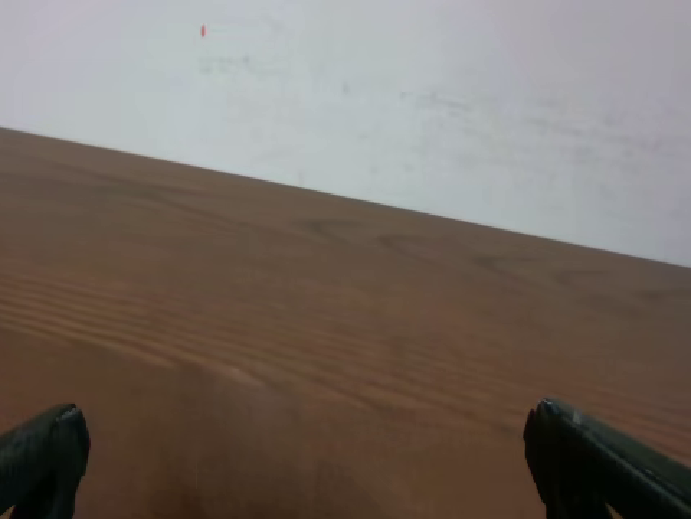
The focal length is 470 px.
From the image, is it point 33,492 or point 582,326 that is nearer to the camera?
point 33,492

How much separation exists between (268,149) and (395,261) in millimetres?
229

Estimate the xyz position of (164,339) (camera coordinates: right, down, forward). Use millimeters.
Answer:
(-133, 59, 334)

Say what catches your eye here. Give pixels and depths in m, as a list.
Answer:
- white wall (422, 100): 0.560 m

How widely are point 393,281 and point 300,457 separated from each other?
0.227 m

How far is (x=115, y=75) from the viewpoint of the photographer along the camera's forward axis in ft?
1.831

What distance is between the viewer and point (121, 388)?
0.946 feet

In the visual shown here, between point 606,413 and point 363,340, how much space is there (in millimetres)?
193

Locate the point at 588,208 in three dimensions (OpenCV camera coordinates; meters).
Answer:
(0.309, -0.065, 0.622)

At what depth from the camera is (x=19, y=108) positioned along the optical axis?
58.4 centimetres

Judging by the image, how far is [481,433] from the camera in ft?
1.075

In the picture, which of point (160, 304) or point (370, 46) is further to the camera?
point (370, 46)

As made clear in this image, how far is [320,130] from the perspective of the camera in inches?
22.97

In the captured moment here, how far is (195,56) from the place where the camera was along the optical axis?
544mm

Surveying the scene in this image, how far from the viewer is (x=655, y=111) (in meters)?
0.560

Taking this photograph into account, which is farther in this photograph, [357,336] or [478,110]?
[478,110]

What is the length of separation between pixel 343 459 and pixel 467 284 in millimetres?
264

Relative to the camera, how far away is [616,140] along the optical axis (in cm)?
57.7
